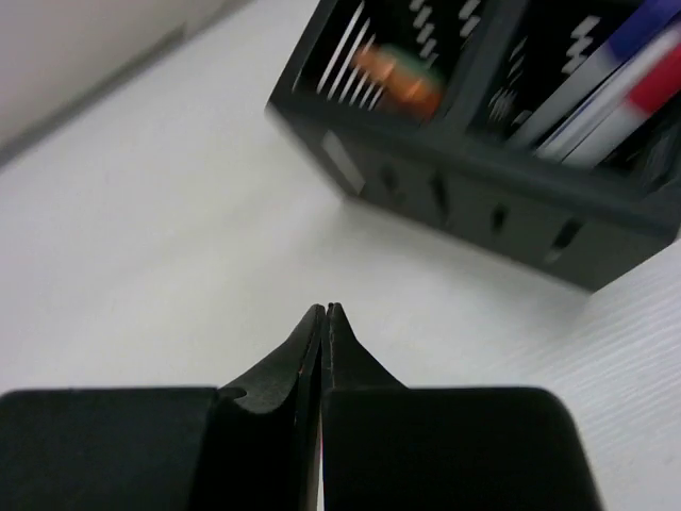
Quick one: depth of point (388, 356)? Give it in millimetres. Point (388, 356) sits about 292 millimetres away.
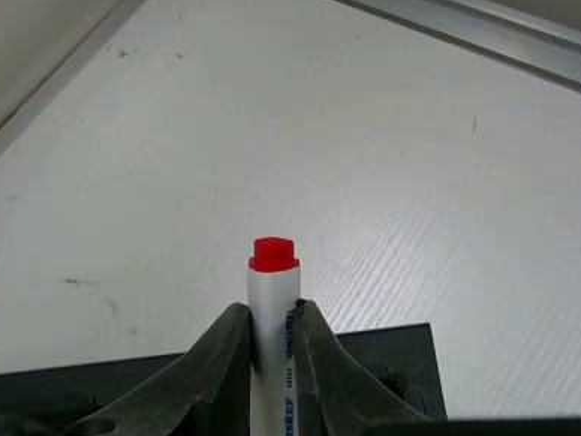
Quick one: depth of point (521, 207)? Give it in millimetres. Point (521, 207) sits about 336 millimetres away.
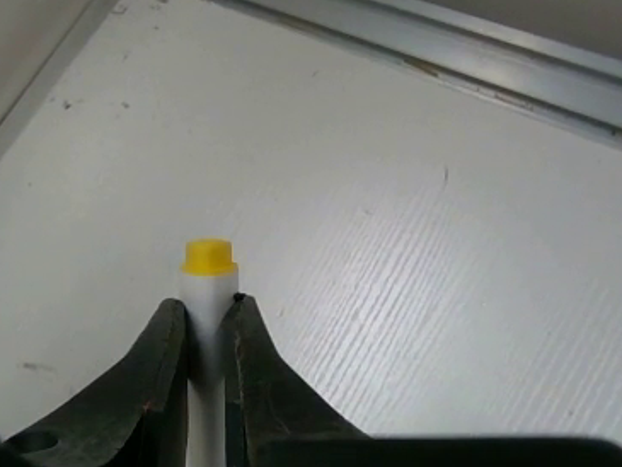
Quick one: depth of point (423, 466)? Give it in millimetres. Point (423, 466) sits about 33 millimetres away.
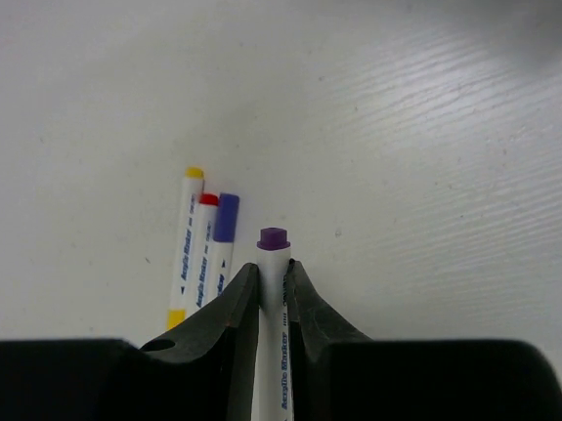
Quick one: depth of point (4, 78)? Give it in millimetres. Point (4, 78) sits about 309 millimetres away.
